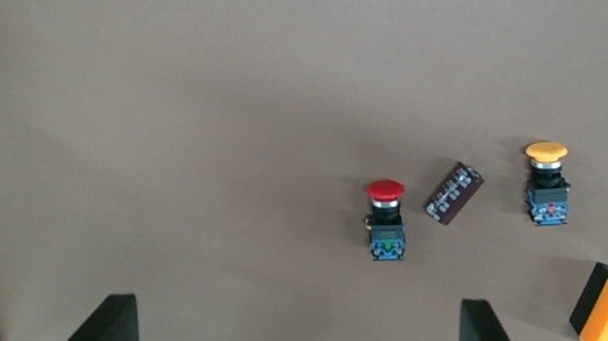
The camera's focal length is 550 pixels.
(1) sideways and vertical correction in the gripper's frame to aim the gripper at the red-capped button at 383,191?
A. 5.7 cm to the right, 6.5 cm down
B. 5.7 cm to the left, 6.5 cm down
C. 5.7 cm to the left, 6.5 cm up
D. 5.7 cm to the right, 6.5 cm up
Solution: A
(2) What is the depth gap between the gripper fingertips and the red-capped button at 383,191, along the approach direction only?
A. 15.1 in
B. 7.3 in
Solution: A
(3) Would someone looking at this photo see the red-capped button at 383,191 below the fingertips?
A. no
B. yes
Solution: A
